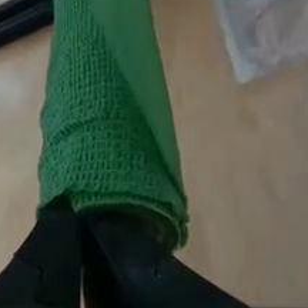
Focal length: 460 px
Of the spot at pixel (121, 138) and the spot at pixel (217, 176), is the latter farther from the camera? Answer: Yep.
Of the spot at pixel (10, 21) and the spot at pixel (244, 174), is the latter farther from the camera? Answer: Nope.
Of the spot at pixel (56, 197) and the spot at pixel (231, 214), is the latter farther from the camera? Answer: Yep.
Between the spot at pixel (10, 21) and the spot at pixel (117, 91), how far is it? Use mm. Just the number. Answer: 458
